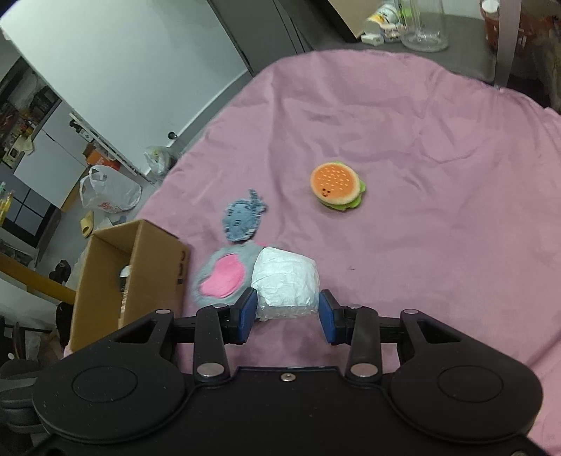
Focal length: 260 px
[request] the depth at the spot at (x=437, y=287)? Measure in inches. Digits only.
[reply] 8.5
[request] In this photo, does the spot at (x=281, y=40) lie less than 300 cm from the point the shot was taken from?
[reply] yes
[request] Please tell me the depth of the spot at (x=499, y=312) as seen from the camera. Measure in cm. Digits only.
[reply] 17.7
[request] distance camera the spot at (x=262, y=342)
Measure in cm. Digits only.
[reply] 26.5
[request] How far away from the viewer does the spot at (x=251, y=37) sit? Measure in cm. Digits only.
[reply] 118.3
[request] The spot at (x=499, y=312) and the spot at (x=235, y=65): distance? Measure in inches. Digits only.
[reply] 68.2
